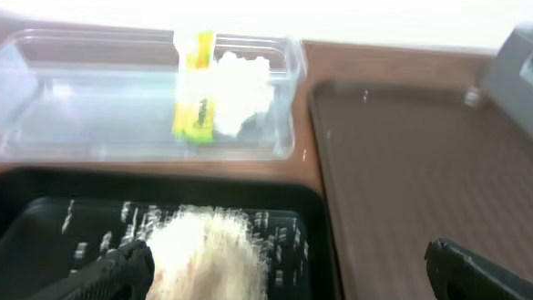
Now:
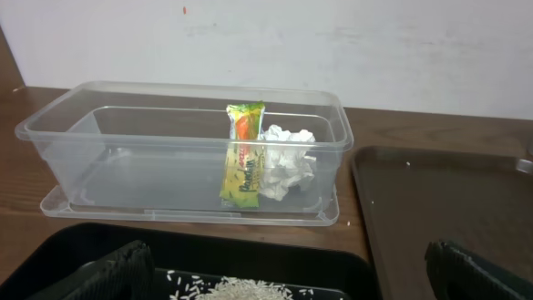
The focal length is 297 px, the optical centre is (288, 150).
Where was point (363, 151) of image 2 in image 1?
[321, 85]
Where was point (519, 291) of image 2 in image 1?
on the gripper
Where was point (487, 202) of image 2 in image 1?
[434, 132]
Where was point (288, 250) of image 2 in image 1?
[242, 181]
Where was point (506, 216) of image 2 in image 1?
[448, 144]
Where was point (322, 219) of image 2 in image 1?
[278, 153]
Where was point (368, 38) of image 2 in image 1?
out of view
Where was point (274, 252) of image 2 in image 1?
[229, 184]
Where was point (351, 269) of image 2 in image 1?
[303, 196]
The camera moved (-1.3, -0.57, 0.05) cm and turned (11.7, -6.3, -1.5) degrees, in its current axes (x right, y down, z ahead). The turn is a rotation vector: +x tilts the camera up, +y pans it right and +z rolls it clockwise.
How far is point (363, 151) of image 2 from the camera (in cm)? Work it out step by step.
Same point in image 1: (321, 85)
Lens distortion: small
Without the rotation = (321, 85) rotated by (-11.7, 6.3, 1.5) degrees = (354, 147)
Shift in x = 354 − 363 = -9 px, too small to triangulate
Estimated depth ≈ 44.6 cm
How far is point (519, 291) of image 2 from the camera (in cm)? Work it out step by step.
Same point in image 1: it moves with the camera, so can't triangulate
Estimated depth ≈ 6.1 cm
